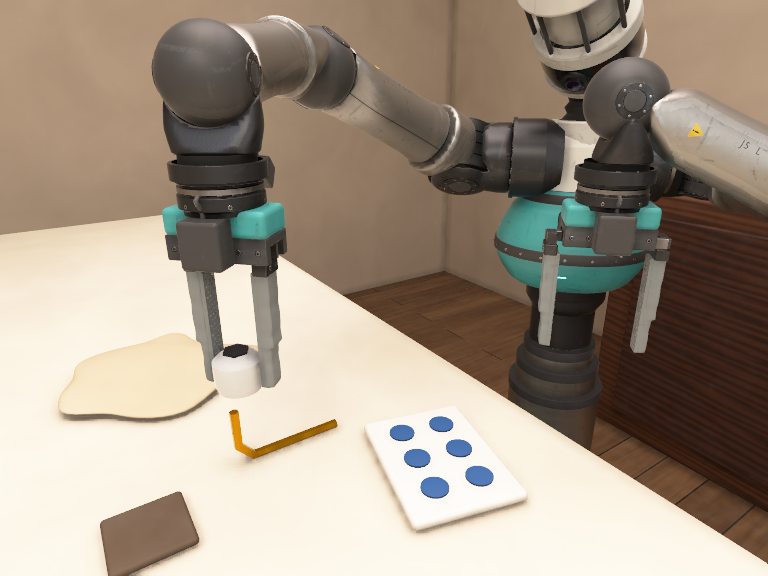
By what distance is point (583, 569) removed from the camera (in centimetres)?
42.2

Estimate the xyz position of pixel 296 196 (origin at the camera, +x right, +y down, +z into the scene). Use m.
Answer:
(-0.470, -0.491, 2.750)

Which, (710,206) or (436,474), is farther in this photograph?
(710,206)

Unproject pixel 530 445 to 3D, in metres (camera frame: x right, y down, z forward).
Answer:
(0.163, 0.175, 0.571)

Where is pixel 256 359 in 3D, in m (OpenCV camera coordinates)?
(-0.103, 0.058, 0.416)

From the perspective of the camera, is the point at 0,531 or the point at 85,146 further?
the point at 85,146

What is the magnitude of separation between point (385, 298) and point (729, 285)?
188.1 cm

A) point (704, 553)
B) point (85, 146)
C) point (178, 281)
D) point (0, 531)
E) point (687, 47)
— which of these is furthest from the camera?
point (85, 146)

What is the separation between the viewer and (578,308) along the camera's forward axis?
806mm

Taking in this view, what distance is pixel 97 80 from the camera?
2118 millimetres

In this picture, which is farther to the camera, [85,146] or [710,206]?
[85,146]

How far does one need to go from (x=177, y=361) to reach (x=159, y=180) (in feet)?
6.240

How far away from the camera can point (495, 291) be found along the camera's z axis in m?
3.116

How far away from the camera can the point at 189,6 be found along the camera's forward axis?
2220 millimetres

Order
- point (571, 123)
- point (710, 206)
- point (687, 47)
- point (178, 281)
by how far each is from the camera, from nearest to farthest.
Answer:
point (571, 123) < point (178, 281) < point (710, 206) < point (687, 47)

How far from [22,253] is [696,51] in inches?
91.56

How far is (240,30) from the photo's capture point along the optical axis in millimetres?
371

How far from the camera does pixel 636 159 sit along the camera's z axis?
43.5cm

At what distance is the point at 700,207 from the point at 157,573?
156.3 centimetres

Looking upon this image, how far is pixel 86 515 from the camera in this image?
48.2cm

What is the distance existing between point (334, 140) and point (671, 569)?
2.619m

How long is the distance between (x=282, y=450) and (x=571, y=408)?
51.1 centimetres

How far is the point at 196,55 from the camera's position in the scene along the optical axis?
31.7 centimetres
